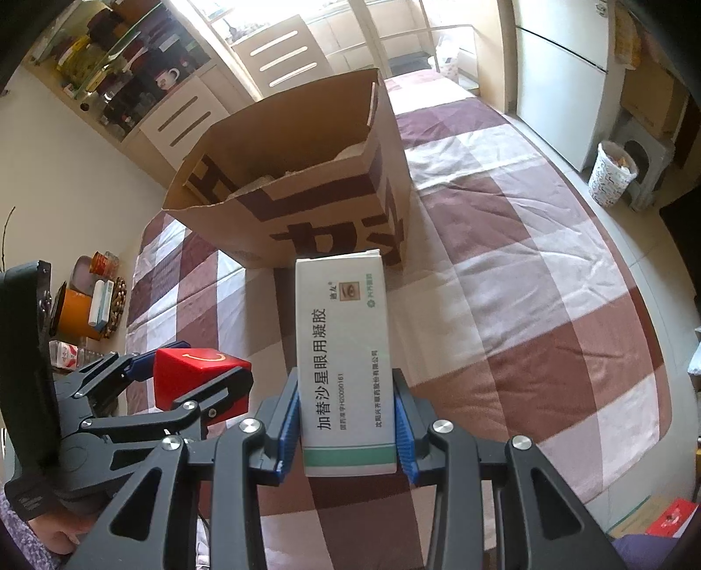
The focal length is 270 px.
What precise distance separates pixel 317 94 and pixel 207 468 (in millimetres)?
314

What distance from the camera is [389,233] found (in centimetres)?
22.6

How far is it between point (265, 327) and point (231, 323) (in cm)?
6.3

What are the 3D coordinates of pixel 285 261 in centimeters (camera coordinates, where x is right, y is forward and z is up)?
(-7.1, 31.7, 5.0)

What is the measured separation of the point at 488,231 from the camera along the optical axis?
0.27 m

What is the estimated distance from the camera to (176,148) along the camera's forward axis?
90.4cm

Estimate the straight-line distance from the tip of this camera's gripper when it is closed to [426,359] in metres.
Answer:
0.15

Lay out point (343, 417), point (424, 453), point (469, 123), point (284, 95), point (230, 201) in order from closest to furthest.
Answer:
point (424, 453) → point (343, 417) → point (230, 201) → point (284, 95) → point (469, 123)

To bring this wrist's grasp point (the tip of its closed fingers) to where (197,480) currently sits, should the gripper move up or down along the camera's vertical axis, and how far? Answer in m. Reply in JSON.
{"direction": "down", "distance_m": 0.021}

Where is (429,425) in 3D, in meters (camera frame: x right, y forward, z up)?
(0.028, 0.078, -0.040)

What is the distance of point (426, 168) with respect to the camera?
1.065 feet

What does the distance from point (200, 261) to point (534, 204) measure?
0.52m

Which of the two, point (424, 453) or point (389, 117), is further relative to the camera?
point (389, 117)

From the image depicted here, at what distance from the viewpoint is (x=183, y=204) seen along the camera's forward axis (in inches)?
10.09

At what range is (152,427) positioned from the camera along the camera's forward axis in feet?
0.30

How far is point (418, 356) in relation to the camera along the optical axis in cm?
25.6

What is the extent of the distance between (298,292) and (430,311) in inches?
7.47

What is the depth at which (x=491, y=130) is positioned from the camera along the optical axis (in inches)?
12.19

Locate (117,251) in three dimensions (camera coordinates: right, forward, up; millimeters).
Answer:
(-946, 807, 217)

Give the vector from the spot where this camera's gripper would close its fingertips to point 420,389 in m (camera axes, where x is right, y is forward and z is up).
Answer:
(0.072, 0.116, -0.046)

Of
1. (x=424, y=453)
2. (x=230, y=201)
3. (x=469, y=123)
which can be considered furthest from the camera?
(x=469, y=123)

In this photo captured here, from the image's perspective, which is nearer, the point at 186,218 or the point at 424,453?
the point at 424,453

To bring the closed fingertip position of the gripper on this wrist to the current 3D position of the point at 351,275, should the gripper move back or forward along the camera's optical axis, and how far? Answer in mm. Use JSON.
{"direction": "back", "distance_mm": 21}

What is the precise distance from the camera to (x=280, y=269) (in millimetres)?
351

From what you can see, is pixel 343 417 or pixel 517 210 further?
pixel 517 210

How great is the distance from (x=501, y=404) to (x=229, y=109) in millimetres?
1358

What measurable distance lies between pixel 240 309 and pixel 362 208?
0.783 feet
